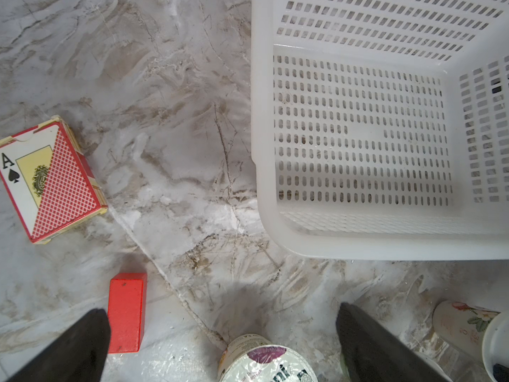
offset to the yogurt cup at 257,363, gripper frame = 1.0 inches to the right, 4.7 inches down, 1.9 inches forward
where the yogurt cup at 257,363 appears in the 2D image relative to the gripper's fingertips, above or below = below
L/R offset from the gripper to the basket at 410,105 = 9.5 inches to the right
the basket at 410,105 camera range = 12.2 inches
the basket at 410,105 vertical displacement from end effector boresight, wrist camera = 1.3 inches up
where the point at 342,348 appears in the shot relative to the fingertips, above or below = below
